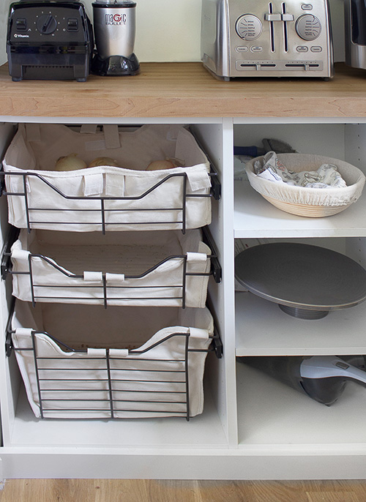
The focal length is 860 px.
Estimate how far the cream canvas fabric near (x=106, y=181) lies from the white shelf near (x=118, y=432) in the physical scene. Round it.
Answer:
58 cm
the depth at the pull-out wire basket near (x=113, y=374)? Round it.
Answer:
191 cm
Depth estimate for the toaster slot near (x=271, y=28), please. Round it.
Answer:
185 cm
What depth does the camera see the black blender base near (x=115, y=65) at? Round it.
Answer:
193 cm
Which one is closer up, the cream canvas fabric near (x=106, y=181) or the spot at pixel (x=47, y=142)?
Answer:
the cream canvas fabric near (x=106, y=181)
